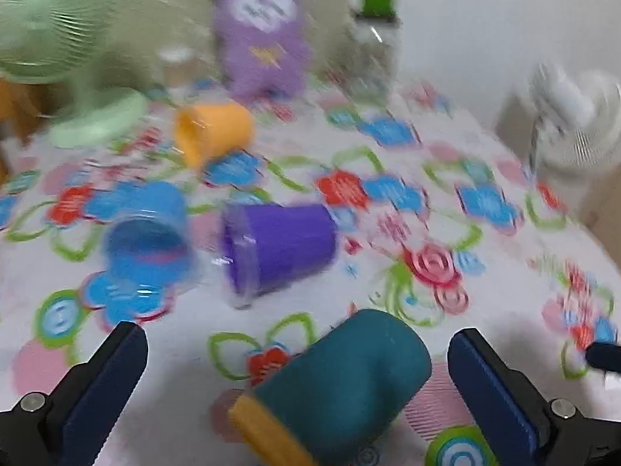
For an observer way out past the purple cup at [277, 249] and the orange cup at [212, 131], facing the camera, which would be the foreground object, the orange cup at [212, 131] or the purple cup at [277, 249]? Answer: The orange cup
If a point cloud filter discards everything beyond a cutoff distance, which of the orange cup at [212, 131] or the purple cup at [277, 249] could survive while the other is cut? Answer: The purple cup
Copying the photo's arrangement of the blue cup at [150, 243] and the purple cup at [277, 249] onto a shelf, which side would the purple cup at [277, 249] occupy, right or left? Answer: Right
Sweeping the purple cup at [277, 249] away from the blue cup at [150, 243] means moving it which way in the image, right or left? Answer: Right
